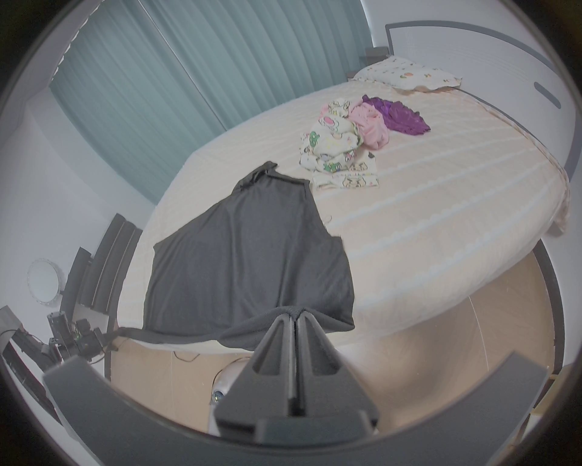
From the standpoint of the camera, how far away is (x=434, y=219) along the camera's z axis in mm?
217

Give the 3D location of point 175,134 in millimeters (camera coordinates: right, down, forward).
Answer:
(-1276, -1089, 1305)

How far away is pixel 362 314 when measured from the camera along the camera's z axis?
0.663ft

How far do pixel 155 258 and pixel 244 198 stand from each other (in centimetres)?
42.5

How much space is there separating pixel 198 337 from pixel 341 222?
15.04 inches

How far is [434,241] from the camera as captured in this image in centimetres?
20.1

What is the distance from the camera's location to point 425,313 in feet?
0.616

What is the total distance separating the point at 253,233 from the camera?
0.351 metres

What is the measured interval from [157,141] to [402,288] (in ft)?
7.632

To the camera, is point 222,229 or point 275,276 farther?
point 222,229

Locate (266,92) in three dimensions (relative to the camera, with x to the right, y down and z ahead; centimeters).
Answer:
(-22.6, -133.5, 116.9)

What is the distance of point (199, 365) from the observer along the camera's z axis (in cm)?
60.8

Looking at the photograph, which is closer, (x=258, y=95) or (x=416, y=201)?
(x=416, y=201)

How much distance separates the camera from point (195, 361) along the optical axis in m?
0.624

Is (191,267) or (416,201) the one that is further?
(191,267)

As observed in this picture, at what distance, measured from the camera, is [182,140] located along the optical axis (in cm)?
138.7

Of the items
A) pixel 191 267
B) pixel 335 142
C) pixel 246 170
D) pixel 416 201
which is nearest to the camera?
pixel 416 201

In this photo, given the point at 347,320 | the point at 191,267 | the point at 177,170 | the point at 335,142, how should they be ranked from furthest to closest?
the point at 177,170, the point at 191,267, the point at 335,142, the point at 347,320

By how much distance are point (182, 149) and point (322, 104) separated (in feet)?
5.409

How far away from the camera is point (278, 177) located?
0.421 metres

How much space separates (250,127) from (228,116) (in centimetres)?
74.1

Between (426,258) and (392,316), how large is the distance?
0.103 m

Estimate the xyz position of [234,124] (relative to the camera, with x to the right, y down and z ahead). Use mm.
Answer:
(-583, -1132, 1382)
